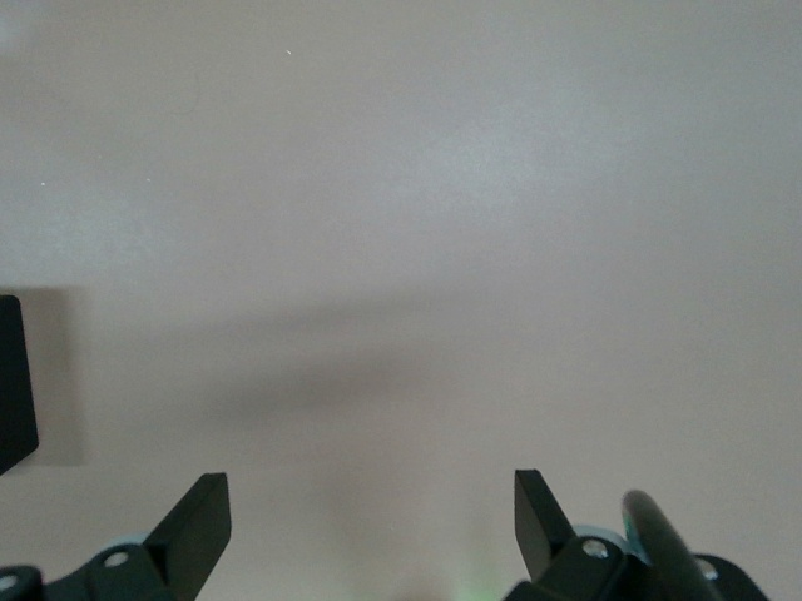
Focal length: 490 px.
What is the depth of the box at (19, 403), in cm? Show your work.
True span ≈ 21.2 cm
Edges: (19, 301), (19, 461)
Span in the image = 461 − 301 = 160 px
Distance = focal length × true span ÷ span in the image = 490 × 21.2 ÷ 160 = 64.9 cm
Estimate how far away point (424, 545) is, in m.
0.68
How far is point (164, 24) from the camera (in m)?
0.58
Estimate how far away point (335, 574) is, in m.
0.70
